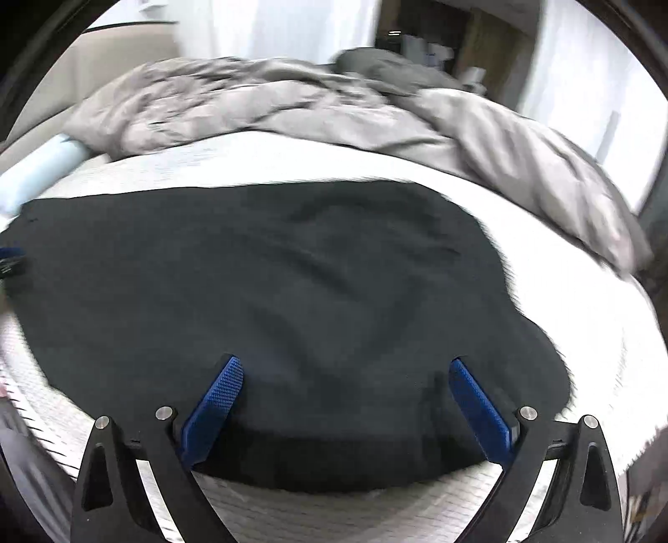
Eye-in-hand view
- What's the difference between how far pixel (359,201) is and how far pixel (416,451) is from the camera? Report lengths in inches.
- Approximately 5.5 in.
- Could you work out the distance between pixel (416,451) and pixel (240,488)? Report lengths in inches.
- My estimate is 3.6 in.
- Is pixel (345,118) or is pixel (451,191) the farther one from the camera?
- Probably pixel (345,118).
- Pixel (441,374) — depth? Report lengths in inches.
- 5.3 in from the camera.
